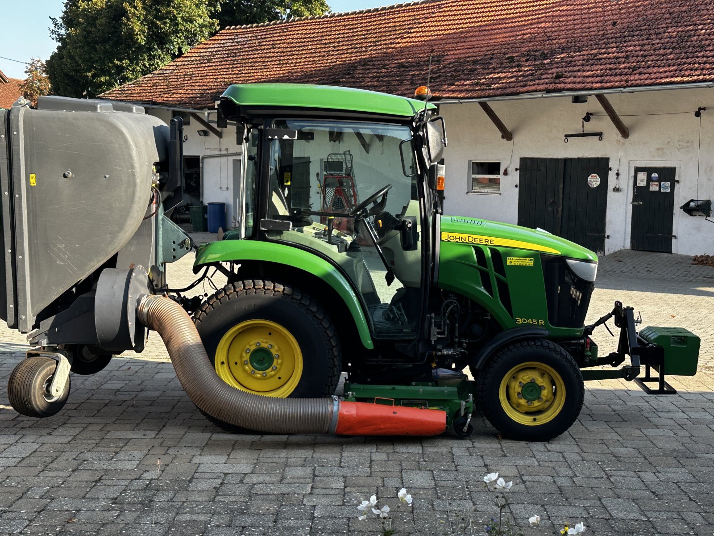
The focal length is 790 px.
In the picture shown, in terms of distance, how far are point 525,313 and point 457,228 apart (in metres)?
0.77

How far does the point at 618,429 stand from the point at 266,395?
2.59 meters

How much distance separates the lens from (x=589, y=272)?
5594 millimetres

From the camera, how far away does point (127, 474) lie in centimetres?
467

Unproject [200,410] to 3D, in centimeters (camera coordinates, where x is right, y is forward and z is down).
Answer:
(-106, 532, 97)

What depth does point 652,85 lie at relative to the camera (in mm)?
15023

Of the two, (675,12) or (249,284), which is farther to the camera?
(675,12)

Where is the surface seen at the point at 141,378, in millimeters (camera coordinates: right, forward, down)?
(-1941, 7066, 997)

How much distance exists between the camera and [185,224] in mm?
25281

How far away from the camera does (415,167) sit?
210 inches

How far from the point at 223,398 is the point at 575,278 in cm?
259

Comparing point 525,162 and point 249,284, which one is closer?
point 249,284

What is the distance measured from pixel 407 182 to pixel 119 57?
26.8 meters

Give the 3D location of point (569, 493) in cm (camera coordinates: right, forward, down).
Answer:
(122, 450, 129)

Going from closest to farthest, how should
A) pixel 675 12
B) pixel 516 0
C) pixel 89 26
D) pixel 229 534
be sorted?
1. pixel 229 534
2. pixel 675 12
3. pixel 516 0
4. pixel 89 26

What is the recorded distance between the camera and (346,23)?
23.8 metres

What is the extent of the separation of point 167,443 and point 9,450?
1000 mm

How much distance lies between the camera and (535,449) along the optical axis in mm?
5254

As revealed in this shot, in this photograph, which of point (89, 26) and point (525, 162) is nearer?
point (525, 162)

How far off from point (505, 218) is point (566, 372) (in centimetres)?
1386

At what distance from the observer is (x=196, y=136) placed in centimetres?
2459

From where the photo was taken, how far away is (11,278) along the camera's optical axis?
5.00 metres

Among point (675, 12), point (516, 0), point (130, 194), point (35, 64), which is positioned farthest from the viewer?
point (35, 64)
